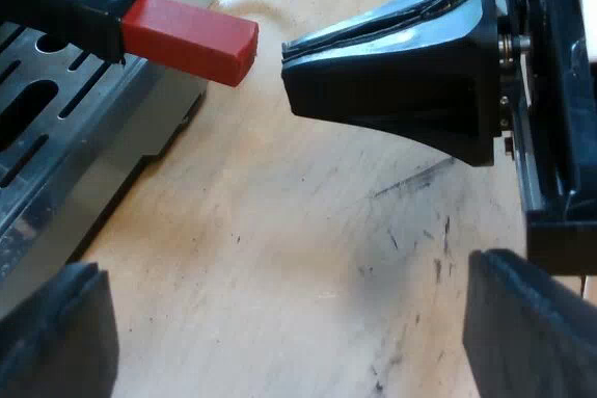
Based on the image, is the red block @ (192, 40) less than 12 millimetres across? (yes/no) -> no
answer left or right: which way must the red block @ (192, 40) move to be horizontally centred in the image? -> right
